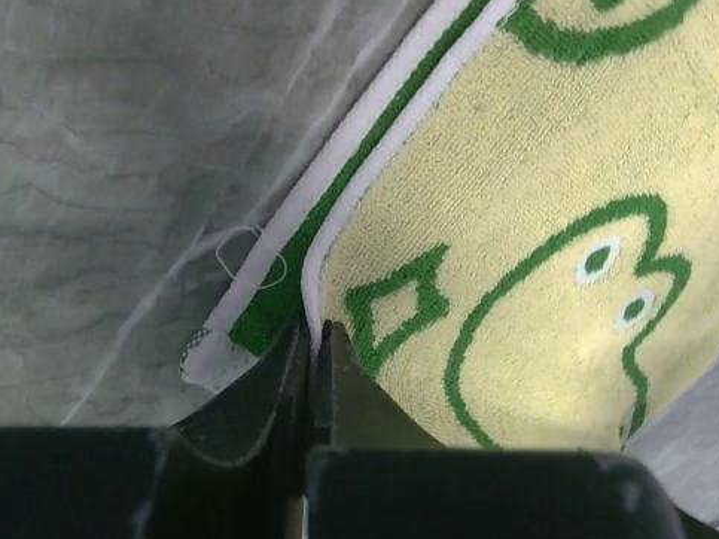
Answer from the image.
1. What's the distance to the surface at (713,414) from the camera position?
The distance from the camera to the surface at (713,414) is 35.8cm.
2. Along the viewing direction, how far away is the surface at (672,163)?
From the viewpoint of this photo, the surface at (672,163) is 19.3cm away.
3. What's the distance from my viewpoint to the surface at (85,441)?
Along the camera's viewing axis, the surface at (85,441) is 3.3cm out.
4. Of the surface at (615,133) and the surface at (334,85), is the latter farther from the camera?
No.
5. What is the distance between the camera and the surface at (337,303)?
The surface at (337,303) sits 16.0cm from the camera.
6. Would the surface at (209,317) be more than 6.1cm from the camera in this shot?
Yes.
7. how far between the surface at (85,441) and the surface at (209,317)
In the real scene, the surface at (85,441) and the surface at (209,317) are separated by 11.6cm, point to point.
